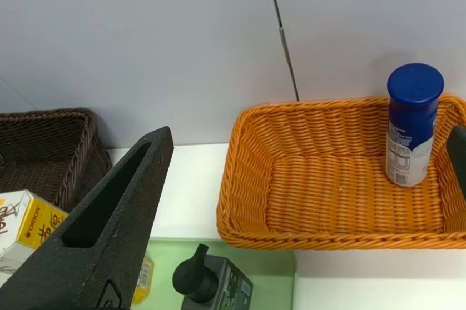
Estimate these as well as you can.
the blue-capped bottle seen at (414, 85) grip opening (cm) = 4
the dark bottle seen at (211, 282) distance from lens (cm) = 33
